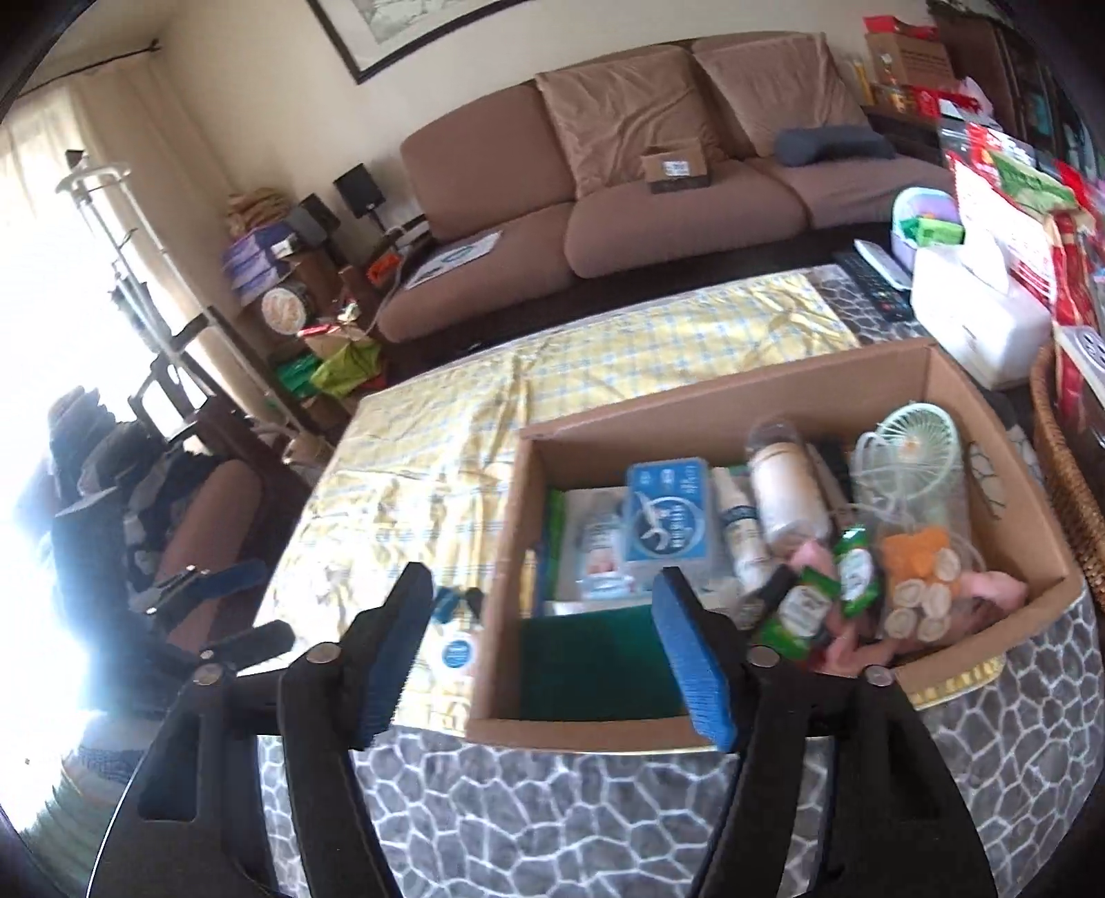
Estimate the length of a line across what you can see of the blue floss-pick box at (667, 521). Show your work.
Physical span ≈ 6.3 cm
Opposite edges: (623, 523), (717, 520)
Span in pixels = sqrt((717 - 623)^2 + (523 - 520)^2) = 94 px
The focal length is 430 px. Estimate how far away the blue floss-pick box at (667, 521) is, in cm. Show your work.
Distance from the camera = focal length * physical span / span in pixels = 430 * 6.3 / 94 = 28.8 cm
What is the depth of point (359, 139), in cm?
134.0
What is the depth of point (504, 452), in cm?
46.8
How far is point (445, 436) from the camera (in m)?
0.53
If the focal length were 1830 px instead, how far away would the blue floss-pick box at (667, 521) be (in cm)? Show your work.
Distance from the camera = focal length * physical span / span in pixels = 1830 * 6.3 / 94 = 122.6 cm
